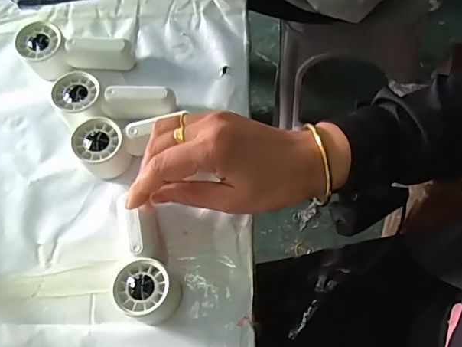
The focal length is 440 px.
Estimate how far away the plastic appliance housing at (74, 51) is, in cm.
43.8
